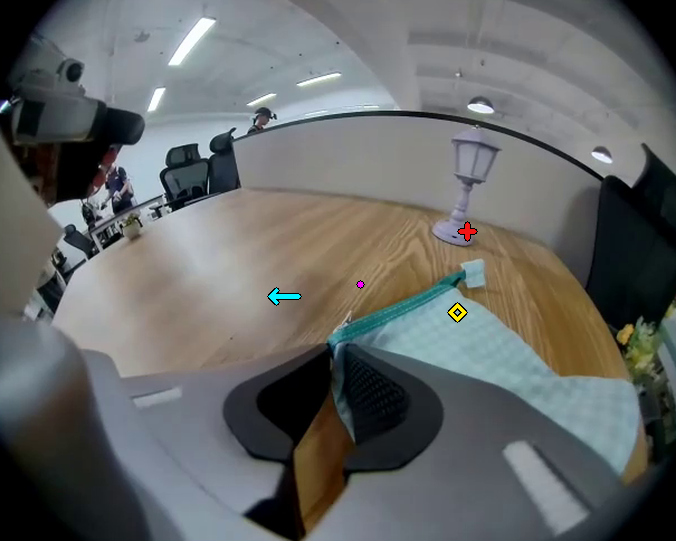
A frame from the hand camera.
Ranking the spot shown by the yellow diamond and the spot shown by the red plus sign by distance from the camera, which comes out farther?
The spot shown by the red plus sign
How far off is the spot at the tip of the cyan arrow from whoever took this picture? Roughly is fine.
17 centimetres
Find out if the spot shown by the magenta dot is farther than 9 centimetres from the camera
Yes
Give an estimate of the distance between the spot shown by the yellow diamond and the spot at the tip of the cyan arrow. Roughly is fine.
18 centimetres
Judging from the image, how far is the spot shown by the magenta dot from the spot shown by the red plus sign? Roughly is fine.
22 centimetres
